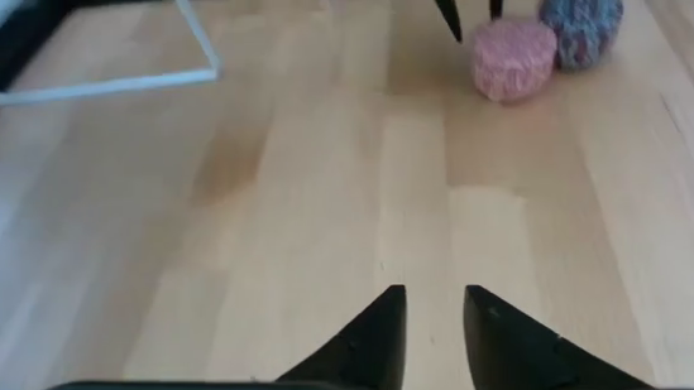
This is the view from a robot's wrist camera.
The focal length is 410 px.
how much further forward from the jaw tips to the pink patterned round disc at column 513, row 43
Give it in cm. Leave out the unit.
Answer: 23.0
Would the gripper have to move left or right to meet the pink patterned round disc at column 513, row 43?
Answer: right
